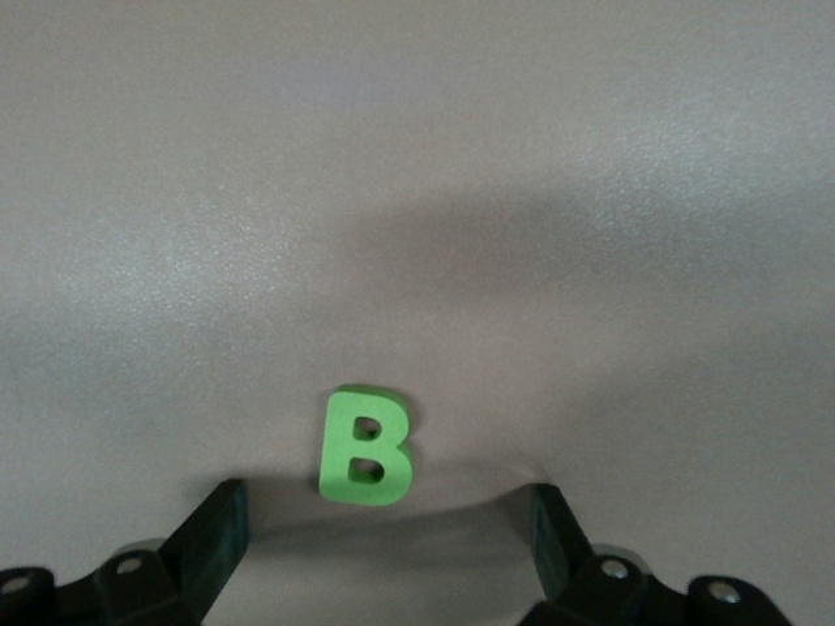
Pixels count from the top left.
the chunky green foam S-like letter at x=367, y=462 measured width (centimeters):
2.2
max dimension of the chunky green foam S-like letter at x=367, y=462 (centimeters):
3.2
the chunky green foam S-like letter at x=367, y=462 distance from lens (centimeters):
14.0
